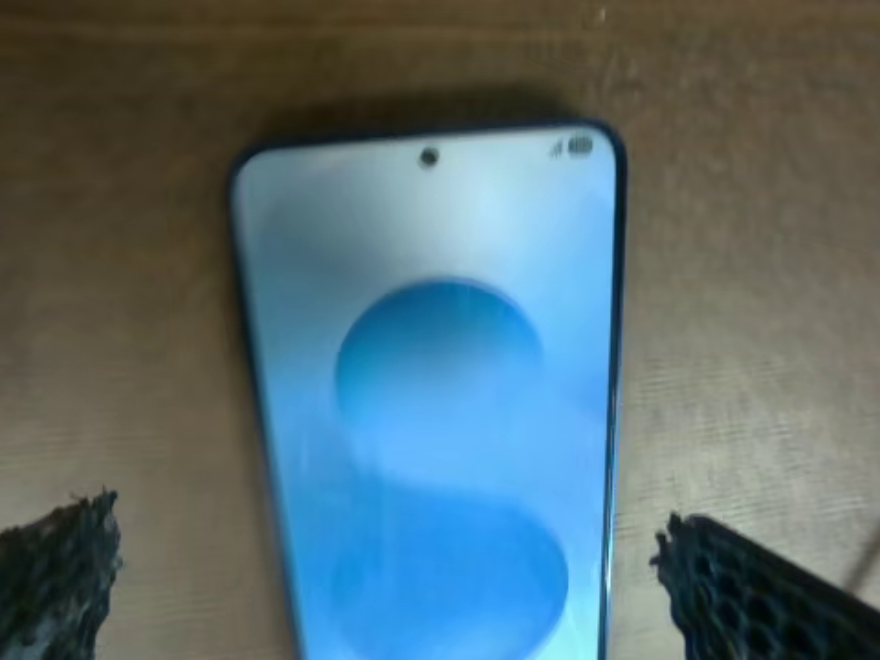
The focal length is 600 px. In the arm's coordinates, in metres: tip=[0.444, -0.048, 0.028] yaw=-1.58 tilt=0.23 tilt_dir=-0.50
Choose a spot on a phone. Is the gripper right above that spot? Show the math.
Phone: at (429, 244)
Going straight down, the gripper lands at: (380, 452)
Offset right in the image ≈ 0.010 m
Offset up in the image ≈ 0.044 m
Image right, in the arm's axes = (cos(yaw), sin(yaw)) = (cos(-1.58), sin(-1.58)) = (-0.009, -1.000)
Image up, in the arm's axes = (-sin(yaw), cos(yaw)) = (1.000, -0.009)
Move = offset right * image right + offset up * image up = 0.010 * (-0.009, -1.000) + 0.044 * (1.000, -0.009) = (0.044, -0.010) m
Target = tip + move = (0.444, -0.048) + (0.044, -0.010) = (0.488, -0.058) m
Length of the move = sqrt(0.044^2 + (-0.010)^2) = 0.045 m
Lined up (within 0.02 m)? 0.045 >= 0.02, so no
